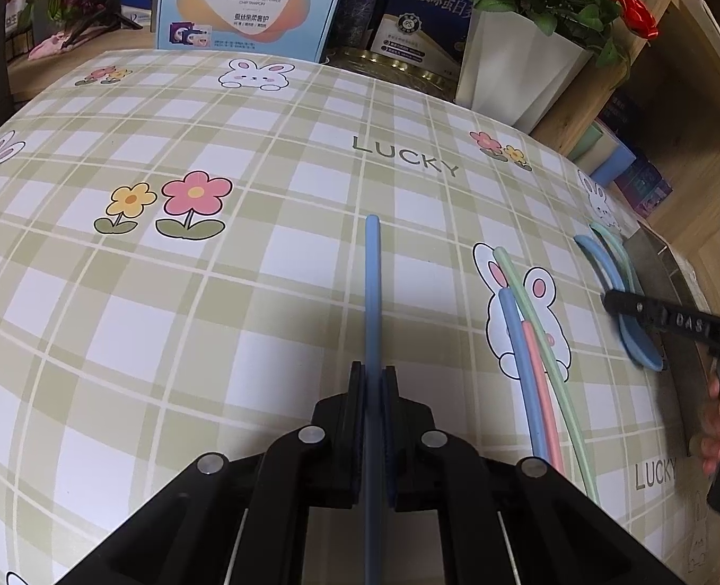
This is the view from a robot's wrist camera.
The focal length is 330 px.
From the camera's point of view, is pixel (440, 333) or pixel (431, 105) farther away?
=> pixel (431, 105)
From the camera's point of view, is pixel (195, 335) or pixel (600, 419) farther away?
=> pixel (600, 419)
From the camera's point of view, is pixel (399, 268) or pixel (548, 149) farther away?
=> pixel (548, 149)
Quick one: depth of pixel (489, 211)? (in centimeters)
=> 23.2 cm
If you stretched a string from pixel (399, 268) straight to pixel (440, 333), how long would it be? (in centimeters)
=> 4.0 cm
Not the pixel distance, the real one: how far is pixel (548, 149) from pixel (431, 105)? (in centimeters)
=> 17.2 cm
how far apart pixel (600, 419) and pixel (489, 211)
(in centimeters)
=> 17.2 cm
